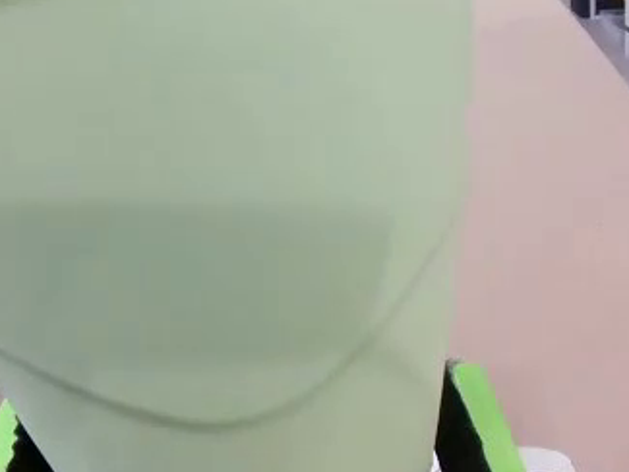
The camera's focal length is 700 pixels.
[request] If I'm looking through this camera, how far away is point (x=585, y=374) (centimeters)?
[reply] The camera is 21.0 cm from point (x=585, y=374).
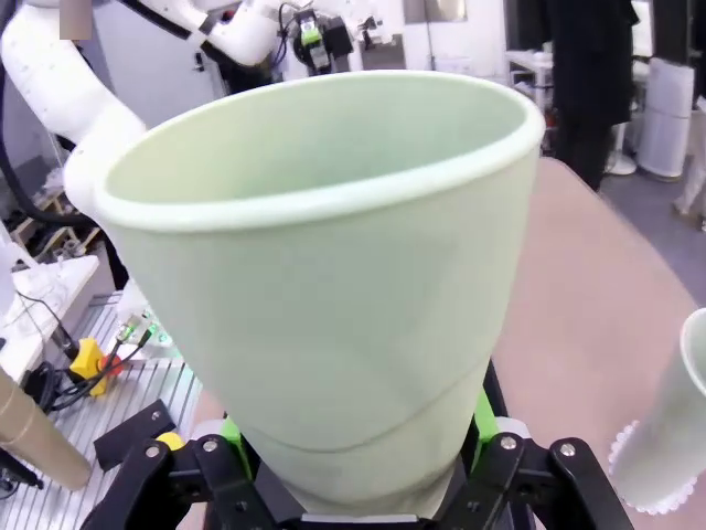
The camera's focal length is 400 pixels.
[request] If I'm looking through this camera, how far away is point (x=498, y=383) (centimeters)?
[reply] The camera is 34.9 cm from point (x=498, y=383).
